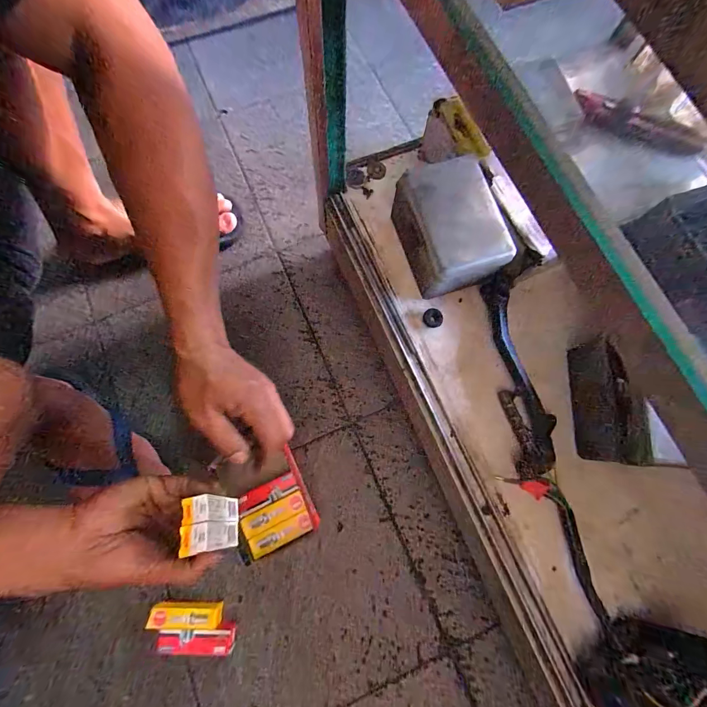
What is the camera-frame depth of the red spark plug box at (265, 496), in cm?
44.1
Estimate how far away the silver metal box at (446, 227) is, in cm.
34.0
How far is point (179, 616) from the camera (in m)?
0.395
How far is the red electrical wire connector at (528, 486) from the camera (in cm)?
30.9
